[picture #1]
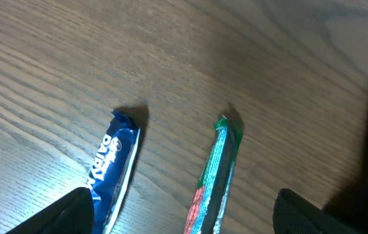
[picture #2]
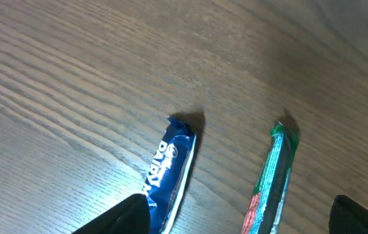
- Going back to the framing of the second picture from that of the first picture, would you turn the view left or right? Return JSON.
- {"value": "left"}
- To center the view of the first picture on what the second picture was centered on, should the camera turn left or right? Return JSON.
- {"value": "left"}
